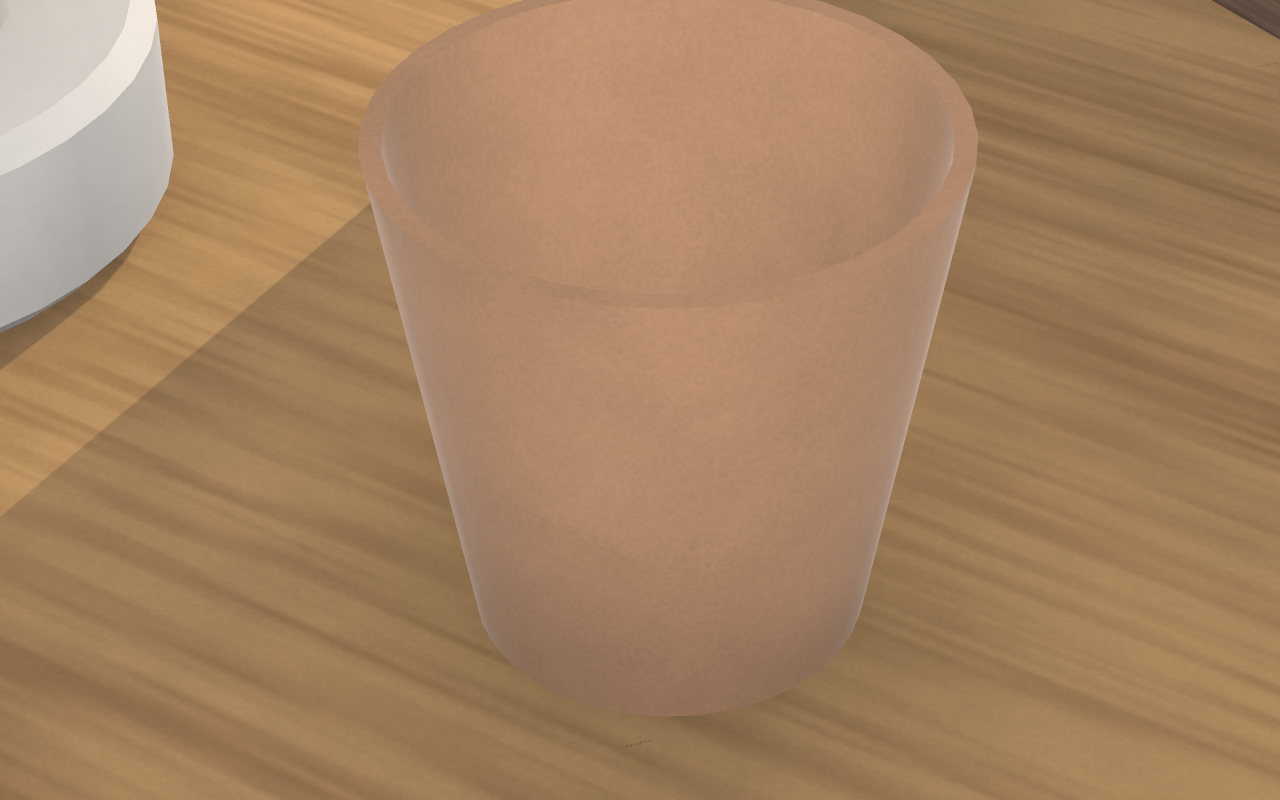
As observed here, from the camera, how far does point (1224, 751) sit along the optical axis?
0.402 metres

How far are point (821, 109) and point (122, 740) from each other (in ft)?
0.425

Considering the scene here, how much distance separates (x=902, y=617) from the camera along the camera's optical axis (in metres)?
0.425

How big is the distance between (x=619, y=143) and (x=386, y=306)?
7.7 centimetres

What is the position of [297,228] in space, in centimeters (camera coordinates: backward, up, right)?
(-50.6, 2.9, -5.8)

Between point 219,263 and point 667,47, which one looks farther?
point 219,263

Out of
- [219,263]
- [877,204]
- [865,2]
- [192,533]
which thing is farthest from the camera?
[865,2]

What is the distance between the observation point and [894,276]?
365 mm

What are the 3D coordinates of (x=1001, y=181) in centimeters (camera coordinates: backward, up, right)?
(-51.6, 3.8, 6.3)

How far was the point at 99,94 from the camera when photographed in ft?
1.571

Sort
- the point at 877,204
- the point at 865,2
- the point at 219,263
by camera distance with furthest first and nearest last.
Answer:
the point at 865,2, the point at 219,263, the point at 877,204

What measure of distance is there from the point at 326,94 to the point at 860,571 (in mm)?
177

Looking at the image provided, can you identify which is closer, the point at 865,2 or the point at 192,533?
the point at 192,533

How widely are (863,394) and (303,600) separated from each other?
9.7 centimetres

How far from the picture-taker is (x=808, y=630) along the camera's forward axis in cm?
40.6

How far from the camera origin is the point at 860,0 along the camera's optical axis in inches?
22.36

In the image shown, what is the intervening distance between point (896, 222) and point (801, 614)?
0.055 m

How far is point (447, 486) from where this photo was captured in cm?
40.6

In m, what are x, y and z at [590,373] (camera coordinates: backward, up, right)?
(-0.363, 0.003, -0.006)

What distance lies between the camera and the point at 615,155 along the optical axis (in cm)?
42.5

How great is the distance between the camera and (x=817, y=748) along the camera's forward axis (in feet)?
1.323

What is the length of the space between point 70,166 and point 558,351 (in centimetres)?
14.2
